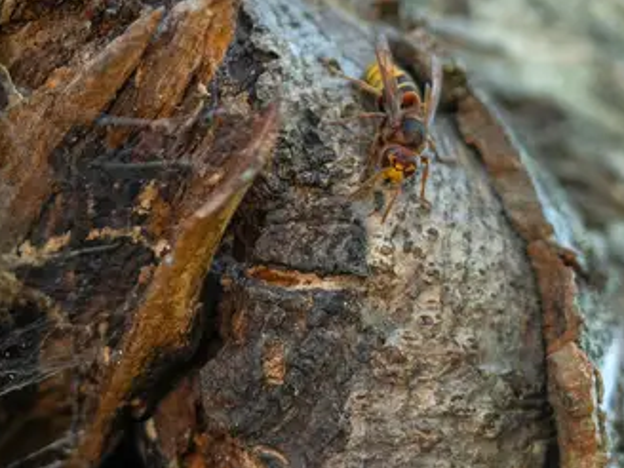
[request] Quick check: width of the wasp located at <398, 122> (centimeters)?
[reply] Around 1.2 centimeters across.
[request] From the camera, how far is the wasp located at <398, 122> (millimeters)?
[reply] Estimated at 265 millimeters.
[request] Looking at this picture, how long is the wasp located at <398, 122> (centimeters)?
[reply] 2.9 centimeters, roughly.
